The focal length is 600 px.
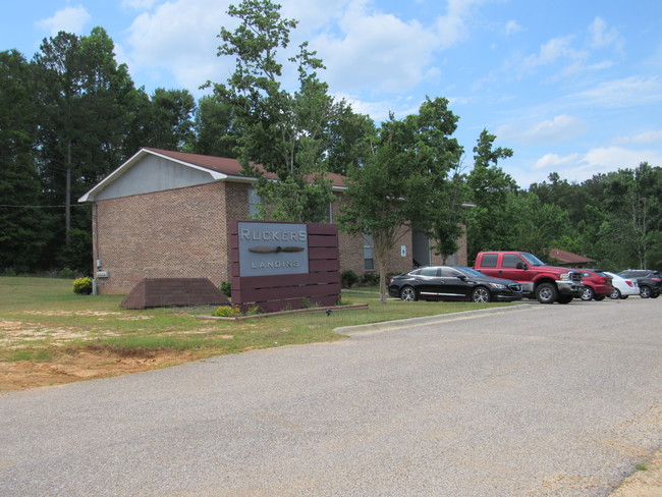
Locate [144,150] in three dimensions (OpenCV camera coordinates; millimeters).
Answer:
(-9336, -4910, 29781)

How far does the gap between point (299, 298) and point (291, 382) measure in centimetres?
983

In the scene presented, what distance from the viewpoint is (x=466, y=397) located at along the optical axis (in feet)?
21.5

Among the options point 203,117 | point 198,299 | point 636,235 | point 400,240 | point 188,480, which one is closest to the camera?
point 188,480

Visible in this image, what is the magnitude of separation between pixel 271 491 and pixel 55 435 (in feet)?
8.28

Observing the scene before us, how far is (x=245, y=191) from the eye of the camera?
27156 millimetres

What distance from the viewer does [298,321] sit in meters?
14.6

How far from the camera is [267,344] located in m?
11.0

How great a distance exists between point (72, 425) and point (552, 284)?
18898mm

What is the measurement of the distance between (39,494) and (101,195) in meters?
31.1

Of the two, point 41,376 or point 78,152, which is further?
point 78,152

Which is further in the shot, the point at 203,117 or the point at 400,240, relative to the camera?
the point at 203,117

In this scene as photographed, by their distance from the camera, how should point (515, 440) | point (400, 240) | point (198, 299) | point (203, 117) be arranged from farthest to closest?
point (203, 117) → point (400, 240) → point (198, 299) → point (515, 440)

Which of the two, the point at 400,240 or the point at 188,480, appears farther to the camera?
the point at 400,240

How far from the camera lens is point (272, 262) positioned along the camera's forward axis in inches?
655

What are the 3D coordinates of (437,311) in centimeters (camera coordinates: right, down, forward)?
(303, 179, 1700)

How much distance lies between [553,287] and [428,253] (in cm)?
1778

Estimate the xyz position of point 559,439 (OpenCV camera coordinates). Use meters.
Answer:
(1.95, 1.63, 5.09)

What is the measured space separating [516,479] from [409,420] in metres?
1.59

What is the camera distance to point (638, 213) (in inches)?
2205

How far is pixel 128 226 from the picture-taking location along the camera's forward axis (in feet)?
102

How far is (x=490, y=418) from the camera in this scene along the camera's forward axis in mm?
5746

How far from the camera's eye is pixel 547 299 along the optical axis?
2134 cm
